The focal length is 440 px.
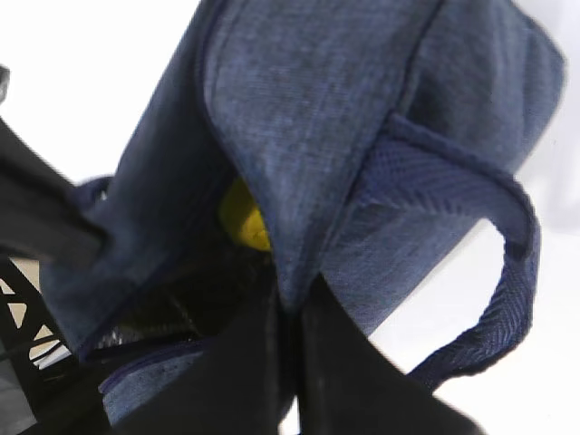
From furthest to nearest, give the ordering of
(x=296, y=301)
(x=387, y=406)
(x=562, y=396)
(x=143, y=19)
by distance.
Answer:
(x=143, y=19) > (x=562, y=396) > (x=296, y=301) > (x=387, y=406)

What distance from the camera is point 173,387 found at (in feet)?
0.219

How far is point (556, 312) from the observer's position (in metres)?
0.269

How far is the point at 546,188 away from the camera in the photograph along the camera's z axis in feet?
0.893

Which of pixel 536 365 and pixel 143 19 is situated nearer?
pixel 536 365

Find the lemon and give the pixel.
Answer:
(243,218)

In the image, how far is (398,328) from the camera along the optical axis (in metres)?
0.306

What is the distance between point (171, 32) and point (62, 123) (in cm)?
14.9

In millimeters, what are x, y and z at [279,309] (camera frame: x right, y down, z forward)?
(-3, 23, 95)

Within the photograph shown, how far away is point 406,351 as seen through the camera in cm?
30.4

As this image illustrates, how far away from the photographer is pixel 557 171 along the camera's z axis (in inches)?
10.63

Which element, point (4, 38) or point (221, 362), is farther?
point (4, 38)

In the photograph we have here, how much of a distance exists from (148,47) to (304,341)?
1.232 ft

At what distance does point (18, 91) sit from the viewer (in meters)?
0.463

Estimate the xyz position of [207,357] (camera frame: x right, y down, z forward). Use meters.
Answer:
(-0.014, 0.027, 0.076)

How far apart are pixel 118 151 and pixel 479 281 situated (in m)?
0.320

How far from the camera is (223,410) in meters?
0.060
